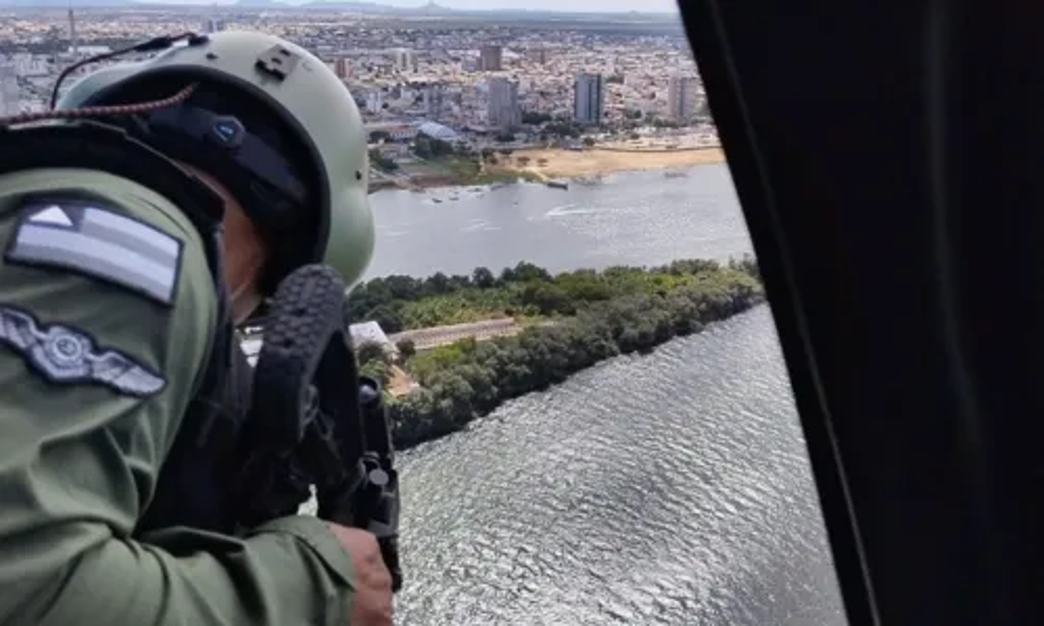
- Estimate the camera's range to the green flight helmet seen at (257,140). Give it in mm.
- approximately 1530 millimeters
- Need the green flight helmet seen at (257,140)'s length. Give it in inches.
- approximately 10.2 inches
